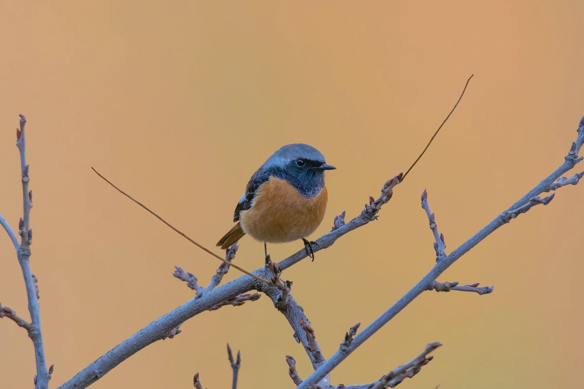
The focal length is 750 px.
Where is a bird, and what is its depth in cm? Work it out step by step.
Location: (283, 199)
Edge pixels: (225, 248), (320, 153)
Size in the image = sqrt((320 - 225)^2 + (248 - 153)^2) = 134 px
Actual size: about 9.8 cm
Distance = focal length * actual size / size in the image = 750 * 9.8 / 134 = 54.9 cm
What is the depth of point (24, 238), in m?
0.41
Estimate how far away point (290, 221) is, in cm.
53.1
